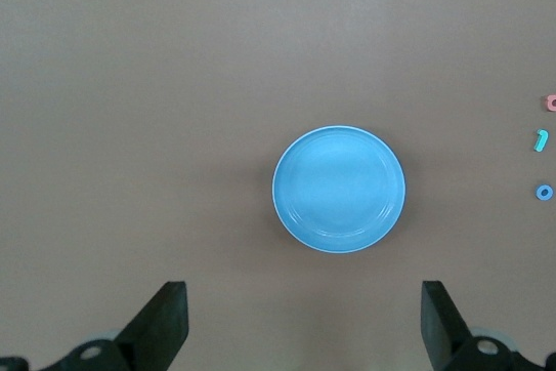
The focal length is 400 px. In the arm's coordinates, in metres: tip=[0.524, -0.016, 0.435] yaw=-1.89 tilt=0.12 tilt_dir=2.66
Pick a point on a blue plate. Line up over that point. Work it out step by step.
Blue plate: pixel (338, 189)
Where the gripper would land: (329, 122)
Error right in the image ≈ 0.011 m
Error up in the image ≈ -0.103 m
Image right, in the arm's axes = (cos(yaw), sin(yaw)) = (cos(-1.89), sin(-1.89)) = (-0.314, -0.949)
Image up, in the arm's axes = (-sin(yaw), cos(yaw)) = (0.949, -0.314)
Move = error right × image right + error up × image up = 0.011 × (-0.314, -0.949) + (-0.103) × (0.949, -0.314) = (-0.101, 0.022) m
Goal = tip + move = (0.524, -0.016) + (-0.101, 0.022) = (0.423, 0.006) m
Length of the move = √((-0.101)² + 0.022²) = 0.103 m
Already lined up (within 0.02 m)? 0.103 ≥ 0.02, so no
